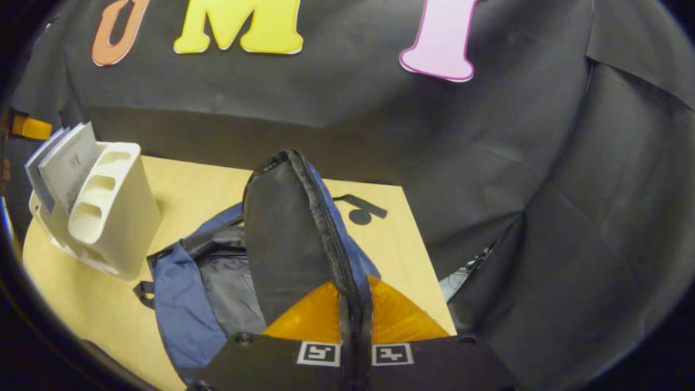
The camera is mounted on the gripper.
Of the pair the point at (x=322, y=56) and the blue schoolbag at (x=180, y=280), the one farther out is the point at (x=322, y=56).
The camera's distance to the point at (x=436, y=282) comes out to 47.6 centimeters.
Measured from the camera, the farther of the point at (x=390, y=136) and the point at (x=248, y=357) is the point at (x=390, y=136).
